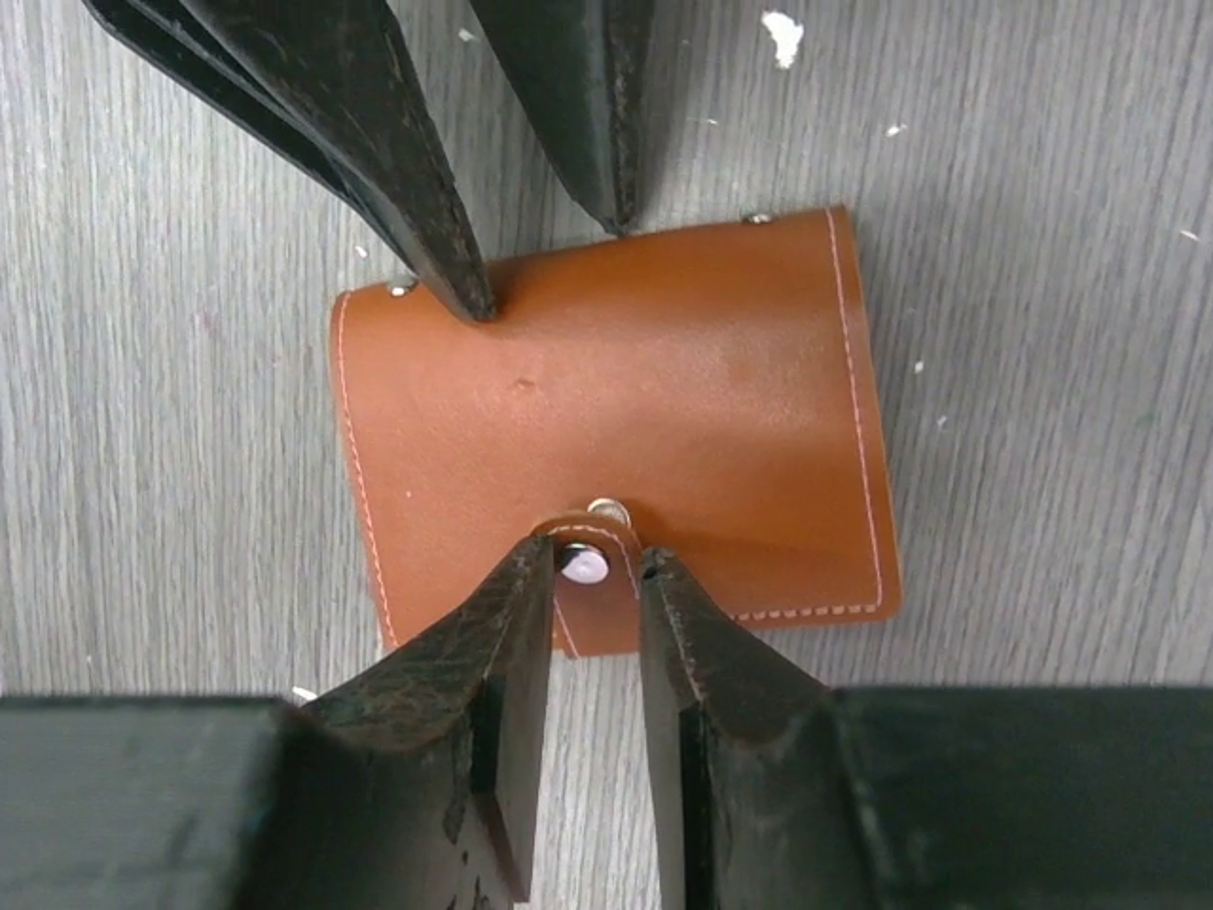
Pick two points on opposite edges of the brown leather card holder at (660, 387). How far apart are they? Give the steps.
True size ≈ 10.2 cm
Edges: (354, 484), (878, 410)
Apparent size = √((878 - 354)² + (484 - 410)²) = 529 px
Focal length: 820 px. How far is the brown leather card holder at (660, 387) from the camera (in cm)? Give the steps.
Depth = focal length × true size / apparent size = 820 × 10.2 / 529 = 15.8 cm
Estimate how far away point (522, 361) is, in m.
0.16
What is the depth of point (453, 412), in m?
0.16
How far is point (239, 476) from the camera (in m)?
0.20
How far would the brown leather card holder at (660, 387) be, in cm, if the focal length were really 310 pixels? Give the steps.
Depth = focal length × true size / apparent size = 310 × 10.2 / 529 = 6.0 cm
